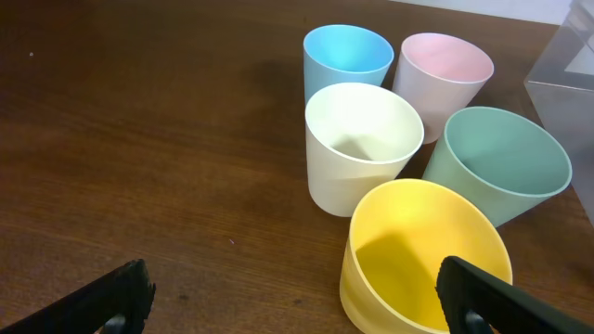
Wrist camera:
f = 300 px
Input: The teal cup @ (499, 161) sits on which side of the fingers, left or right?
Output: right
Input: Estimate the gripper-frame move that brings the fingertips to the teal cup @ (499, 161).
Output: 15.6 cm right; 2.5 cm down; 13.9 cm forward
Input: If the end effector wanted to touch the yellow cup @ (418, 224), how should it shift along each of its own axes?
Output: 7.4 cm right; 4.0 cm down; 7.9 cm forward
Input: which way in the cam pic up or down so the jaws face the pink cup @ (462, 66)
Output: up
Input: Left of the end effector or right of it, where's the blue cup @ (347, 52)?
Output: right
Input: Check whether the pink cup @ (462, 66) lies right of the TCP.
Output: yes
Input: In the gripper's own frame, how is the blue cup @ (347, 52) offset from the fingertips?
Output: 4.7 cm right; 4.5 cm up; 23.3 cm forward
